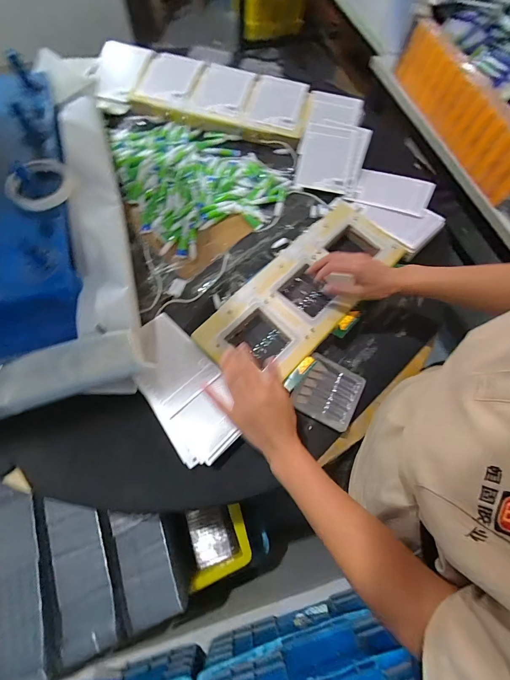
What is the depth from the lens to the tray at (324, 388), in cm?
54.3
